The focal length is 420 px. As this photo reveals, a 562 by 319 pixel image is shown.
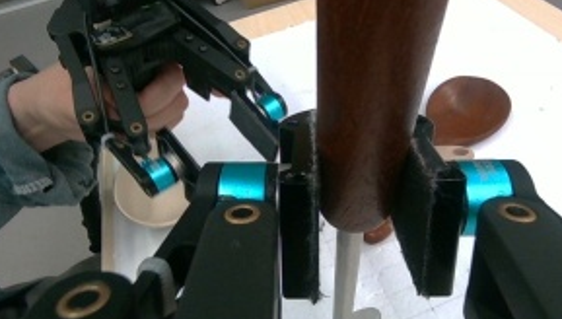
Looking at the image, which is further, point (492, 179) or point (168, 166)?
point (168, 166)

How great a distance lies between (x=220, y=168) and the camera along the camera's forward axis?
0.086 metres

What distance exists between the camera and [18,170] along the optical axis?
0.996 ft

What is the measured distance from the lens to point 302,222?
3.13 inches

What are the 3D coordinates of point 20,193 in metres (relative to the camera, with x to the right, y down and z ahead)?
(-0.182, 0.023, 0.311)

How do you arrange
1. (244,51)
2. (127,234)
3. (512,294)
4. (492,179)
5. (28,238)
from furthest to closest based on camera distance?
(28,238) > (127,234) > (244,51) > (492,179) > (512,294)

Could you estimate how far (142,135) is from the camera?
21.3cm

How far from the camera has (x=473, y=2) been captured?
0.527 meters

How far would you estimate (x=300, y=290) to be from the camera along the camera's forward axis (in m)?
0.086

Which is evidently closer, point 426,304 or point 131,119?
point 131,119

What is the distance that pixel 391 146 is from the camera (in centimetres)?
8.3

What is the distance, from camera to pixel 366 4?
0.199 ft

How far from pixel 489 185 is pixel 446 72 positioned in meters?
0.410

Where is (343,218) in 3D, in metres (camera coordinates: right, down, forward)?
(0.015, 0.014, 0.103)

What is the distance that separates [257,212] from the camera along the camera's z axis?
0.070 meters

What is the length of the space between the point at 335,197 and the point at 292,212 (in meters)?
0.021

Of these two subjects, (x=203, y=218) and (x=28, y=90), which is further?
(x=28, y=90)

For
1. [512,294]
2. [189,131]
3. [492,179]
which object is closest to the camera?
[512,294]

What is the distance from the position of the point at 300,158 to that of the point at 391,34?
0.102ft

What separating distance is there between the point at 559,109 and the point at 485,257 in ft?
1.300

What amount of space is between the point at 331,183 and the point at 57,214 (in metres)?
1.448

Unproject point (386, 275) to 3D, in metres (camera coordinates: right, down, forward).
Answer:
(0.078, 0.085, 0.313)

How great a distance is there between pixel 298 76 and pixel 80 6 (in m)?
0.310
